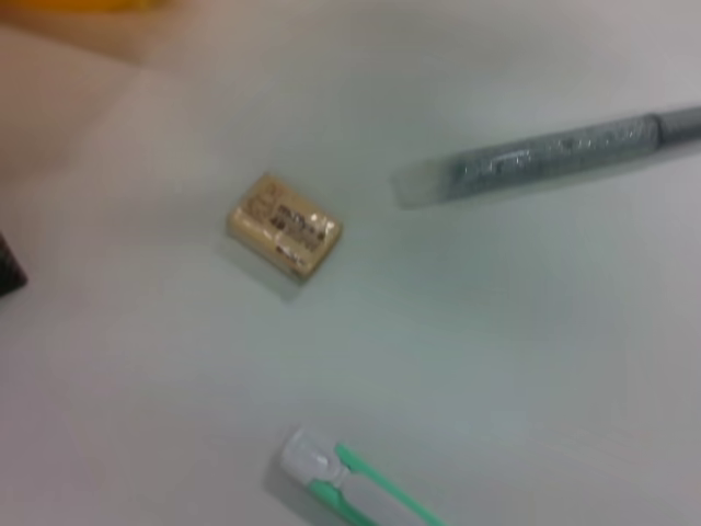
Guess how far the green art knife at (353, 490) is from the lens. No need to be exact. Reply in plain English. It's about 8 inches away.
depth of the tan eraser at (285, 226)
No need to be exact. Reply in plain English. The tan eraser at (285, 226) sits about 8 inches away.
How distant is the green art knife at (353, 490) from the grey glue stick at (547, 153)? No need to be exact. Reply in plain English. Close to 5 inches.
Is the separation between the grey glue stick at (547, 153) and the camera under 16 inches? yes
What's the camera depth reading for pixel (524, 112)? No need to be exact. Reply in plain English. It's 10 inches away.
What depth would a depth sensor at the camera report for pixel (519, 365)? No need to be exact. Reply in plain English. Roughly 9 inches from the viewpoint.
